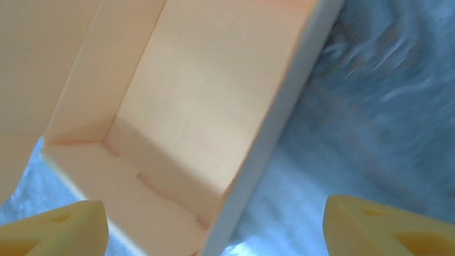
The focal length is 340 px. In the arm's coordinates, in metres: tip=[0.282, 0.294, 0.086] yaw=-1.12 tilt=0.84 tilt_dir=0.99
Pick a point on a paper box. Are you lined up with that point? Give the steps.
Paper box: pixel (145, 31)
Going straight down, the gripper lands at: (292, 196)
Gap right in the picture ≈ -0.080 m
Gap up in the picture ≈ 0.094 m
Picture right, in the arm's axes = (cos(yaw), sin(yaw)) = (cos(-1.12), sin(-1.12)) = (0.436, -0.900)
Picture up, in the arm's axes = (-sin(yaw), cos(yaw)) = (0.900, 0.436)
Move = gap right × picture right + gap up × picture up = -0.080 × (0.436, -0.900) + 0.094 × (0.900, 0.436) = (0.050, 0.113) m
New position = tip + move = (0.282, 0.294) + (0.050, 0.113) = (0.332, 0.407) m
Length of the move = √(0.050² + 0.113²) = 0.124 m
Lined up (within 0.02 m)? 0.124 ≥ 0.02, so no
